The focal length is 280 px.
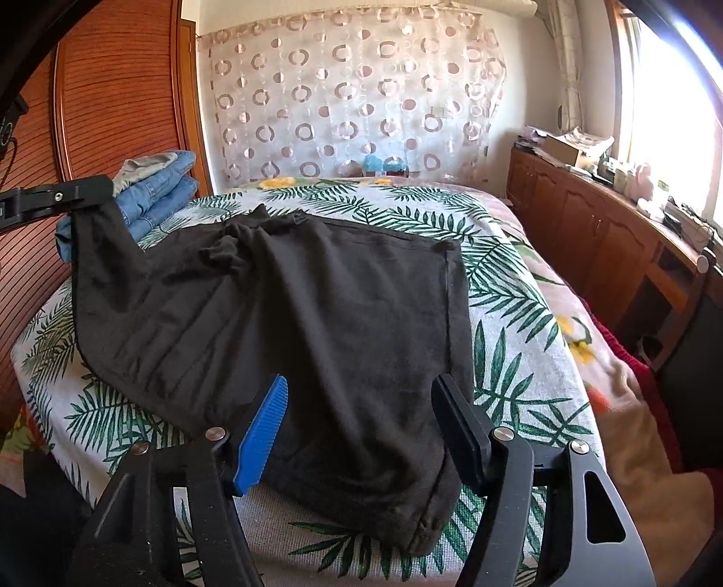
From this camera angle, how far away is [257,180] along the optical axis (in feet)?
7.16

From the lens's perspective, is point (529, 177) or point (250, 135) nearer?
point (529, 177)

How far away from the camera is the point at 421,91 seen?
1.58m

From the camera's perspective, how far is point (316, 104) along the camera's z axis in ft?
5.68

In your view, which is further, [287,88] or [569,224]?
[287,88]

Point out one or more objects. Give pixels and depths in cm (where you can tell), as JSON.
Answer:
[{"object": "curtain", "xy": [353, 100], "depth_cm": 169.0}, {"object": "wooden wardrobe", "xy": [113, 100]}, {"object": "palm-leaf cover", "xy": [511, 289]}]

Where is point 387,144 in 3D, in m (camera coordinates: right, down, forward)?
(0.226, -1.264, 1.898)

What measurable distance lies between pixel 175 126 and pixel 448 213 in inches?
57.66

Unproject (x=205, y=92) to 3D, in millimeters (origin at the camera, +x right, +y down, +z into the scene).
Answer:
(-1275, -1834, 1600)

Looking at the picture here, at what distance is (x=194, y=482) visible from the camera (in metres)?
0.06

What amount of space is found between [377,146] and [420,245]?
201.2 centimetres

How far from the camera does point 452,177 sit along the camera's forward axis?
6.340 ft

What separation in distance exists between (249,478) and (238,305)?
17.6 centimetres

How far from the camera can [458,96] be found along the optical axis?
5.043 feet

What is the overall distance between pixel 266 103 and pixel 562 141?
2132mm

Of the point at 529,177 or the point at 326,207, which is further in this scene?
the point at 529,177

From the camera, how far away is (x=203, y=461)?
0.06m

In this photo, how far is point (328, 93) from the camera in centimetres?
166.3
